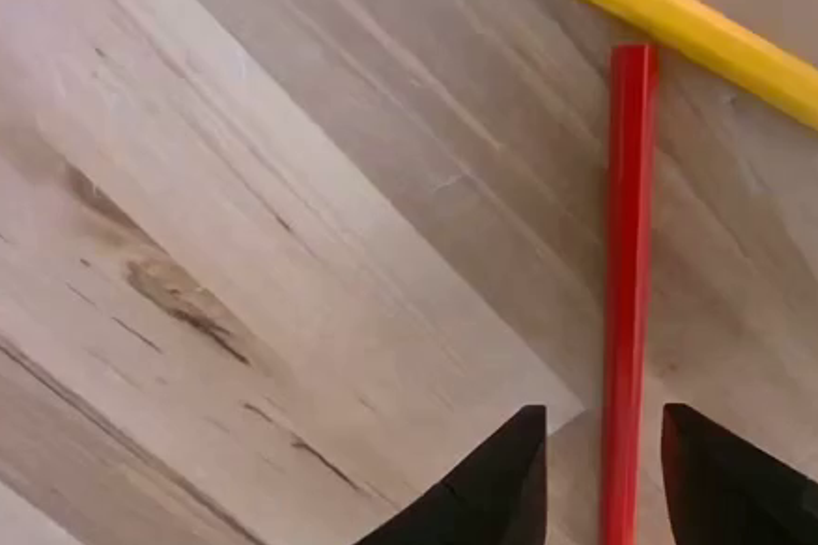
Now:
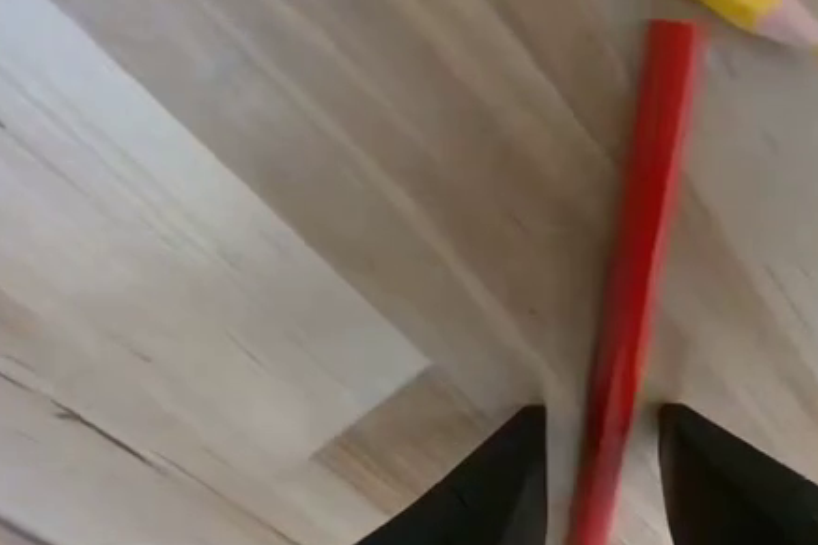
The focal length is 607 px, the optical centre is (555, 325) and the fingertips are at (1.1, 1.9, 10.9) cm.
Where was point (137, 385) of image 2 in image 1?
[353, 421]
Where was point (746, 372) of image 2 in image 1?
out of view
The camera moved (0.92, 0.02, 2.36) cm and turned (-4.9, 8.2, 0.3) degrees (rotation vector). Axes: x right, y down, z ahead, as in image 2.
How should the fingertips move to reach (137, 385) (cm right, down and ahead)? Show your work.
Match in image 1: (353, 421)
Lens distortion: small
With the camera's turn undone = (353, 421) rotated by (4.9, -8.2, -0.3) degrees = (254, 374)
Shift in x = 254 - 137 = 117 px
Pixels from centre = 254 - 555 = -301 px
Depth = (focal length * move right - pixels from centre * move ahead) / shift = (607 * 0.92 - (-301) * 2.36) / 117 = (558.44 - (-710.36)) / 117 = 1268.8 / 117 = 10.8 cm
Right of the camera = (x - centre x) * depth / focal length = (137 - 555) * 10.8 / 607 = -7.4 cm
Down from the camera = (y - centre y) * depth / focal length = (385 - 325) * 10.8 / 607 = 1.1 cm
Offset = (right, down, depth) - fingertips = (-7.4, 1.1, 10.8) - (1.1, 1.9, 10.9) = (-8.5, -0.8, -0.1) cm
Between the fingers? no
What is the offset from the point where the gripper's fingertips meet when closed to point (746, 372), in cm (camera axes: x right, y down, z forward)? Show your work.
Match in image 1: out of view, so can't triangulate
Depth by eye ≈ 10.3 cm
Right of the camera = (x - centre x) * depth / focal length = (746 - 555) * 10.3 / 607 = 3.2 cm
Down from the camera = (y - centre y) * depth / focal length = (372 - 325) * 10.3 / 607 = 0.8 cm
Offset = (right, down, depth) - fingertips = (3.2, 0.8, 10.3) - (1.1, 1.9, 10.9) = (2.1, -1.1, -0.6) cm
Between the fingers? maybe
